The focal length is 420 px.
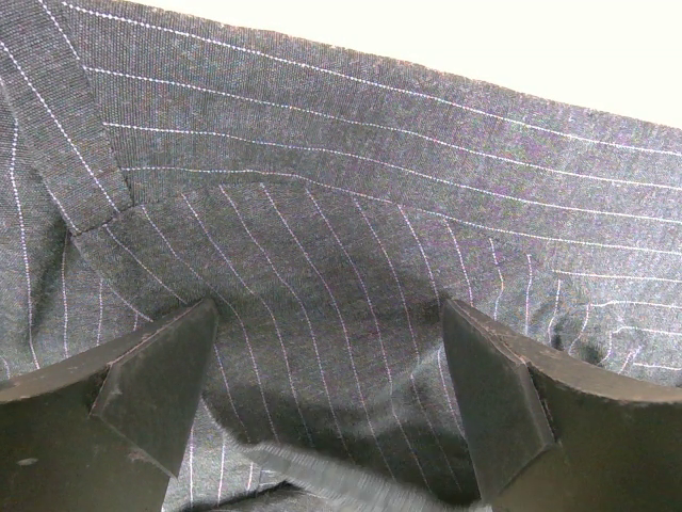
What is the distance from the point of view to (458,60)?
0.428ft

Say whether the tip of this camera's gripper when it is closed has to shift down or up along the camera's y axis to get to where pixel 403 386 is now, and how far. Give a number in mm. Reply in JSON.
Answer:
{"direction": "down", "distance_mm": 32}

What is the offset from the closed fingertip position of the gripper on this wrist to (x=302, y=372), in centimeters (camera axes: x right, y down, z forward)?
(-0.9, 2.4, 0.3)

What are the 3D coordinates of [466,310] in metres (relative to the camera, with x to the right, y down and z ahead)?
(0.038, 0.015, 0.129)

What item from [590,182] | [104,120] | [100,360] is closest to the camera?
[100,360]

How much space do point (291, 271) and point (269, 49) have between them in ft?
0.221

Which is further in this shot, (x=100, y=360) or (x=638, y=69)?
(x=638, y=69)

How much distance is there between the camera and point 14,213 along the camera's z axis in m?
0.116

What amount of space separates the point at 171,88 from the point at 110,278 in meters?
0.061

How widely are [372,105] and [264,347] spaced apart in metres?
0.090

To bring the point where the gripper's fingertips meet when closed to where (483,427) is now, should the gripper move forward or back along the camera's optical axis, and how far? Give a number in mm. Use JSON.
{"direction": "back", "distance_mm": 40}

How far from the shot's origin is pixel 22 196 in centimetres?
11.5

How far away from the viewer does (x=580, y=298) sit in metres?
0.163

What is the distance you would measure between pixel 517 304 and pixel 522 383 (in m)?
0.077

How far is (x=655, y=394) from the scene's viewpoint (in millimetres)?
63

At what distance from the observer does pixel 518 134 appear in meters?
0.137

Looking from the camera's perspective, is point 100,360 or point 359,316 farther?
point 359,316

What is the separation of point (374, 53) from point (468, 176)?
0.050 metres

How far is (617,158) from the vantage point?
0.145 m

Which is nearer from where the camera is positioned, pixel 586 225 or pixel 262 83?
pixel 262 83

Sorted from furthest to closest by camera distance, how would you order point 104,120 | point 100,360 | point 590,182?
point 590,182 > point 104,120 > point 100,360

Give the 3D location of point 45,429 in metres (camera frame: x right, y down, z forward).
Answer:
(-0.048, 0.027, 0.066)

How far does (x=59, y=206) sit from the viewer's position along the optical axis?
0.119 metres

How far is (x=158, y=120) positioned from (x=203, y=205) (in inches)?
1.07

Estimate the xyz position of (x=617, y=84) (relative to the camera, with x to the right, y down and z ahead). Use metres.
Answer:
(0.092, -0.059, 0.138)

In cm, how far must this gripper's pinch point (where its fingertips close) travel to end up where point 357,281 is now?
1.5

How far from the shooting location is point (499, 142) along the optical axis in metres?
0.137
